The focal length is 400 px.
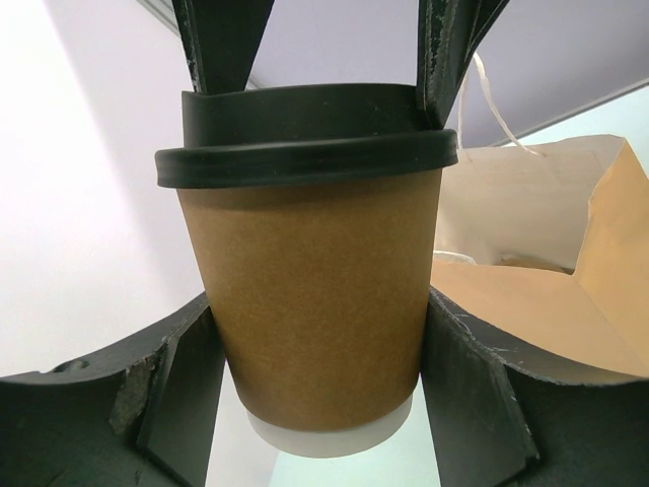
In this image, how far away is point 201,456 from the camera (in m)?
0.110

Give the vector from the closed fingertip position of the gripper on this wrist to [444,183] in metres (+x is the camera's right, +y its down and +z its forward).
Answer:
(0.130, -0.081, 0.287)

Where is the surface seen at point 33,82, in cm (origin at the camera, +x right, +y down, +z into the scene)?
(-46.0, -24.4, 60.3)

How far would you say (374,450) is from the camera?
1.938ft

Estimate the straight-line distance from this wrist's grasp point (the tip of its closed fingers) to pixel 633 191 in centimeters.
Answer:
26.2

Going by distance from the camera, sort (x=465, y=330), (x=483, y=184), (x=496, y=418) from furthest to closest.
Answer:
(x=483, y=184) → (x=465, y=330) → (x=496, y=418)

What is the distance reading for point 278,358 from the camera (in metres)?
0.103

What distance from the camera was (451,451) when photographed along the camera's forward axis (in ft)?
0.347

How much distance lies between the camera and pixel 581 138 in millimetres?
284

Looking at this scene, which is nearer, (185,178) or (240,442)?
(185,178)

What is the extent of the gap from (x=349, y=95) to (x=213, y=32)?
3.00 inches

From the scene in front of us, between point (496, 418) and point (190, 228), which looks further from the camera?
point (190, 228)

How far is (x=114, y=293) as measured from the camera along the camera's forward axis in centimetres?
61.9

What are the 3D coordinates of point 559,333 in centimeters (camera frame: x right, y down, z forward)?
(19.1, 7.8, 32.3)

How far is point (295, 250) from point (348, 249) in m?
0.012

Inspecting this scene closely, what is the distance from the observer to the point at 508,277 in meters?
0.291

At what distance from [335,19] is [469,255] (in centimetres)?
50.1

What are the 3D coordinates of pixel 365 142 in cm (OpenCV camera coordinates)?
(0.7, -2.0, 8.1)

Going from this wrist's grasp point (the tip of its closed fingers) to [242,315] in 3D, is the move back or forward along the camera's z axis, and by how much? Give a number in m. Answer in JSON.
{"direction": "back", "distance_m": 0.048}

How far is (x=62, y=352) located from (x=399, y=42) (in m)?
0.752

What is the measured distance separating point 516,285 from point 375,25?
590 millimetres

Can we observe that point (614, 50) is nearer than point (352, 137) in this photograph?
No

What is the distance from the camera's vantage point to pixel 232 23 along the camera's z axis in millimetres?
142

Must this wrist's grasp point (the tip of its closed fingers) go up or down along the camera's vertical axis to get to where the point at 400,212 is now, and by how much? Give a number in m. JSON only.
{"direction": "up", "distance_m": 0.024}

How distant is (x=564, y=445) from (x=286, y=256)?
6.2 centimetres

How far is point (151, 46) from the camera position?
0.762 m

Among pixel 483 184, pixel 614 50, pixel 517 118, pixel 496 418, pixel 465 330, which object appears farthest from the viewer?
pixel 517 118
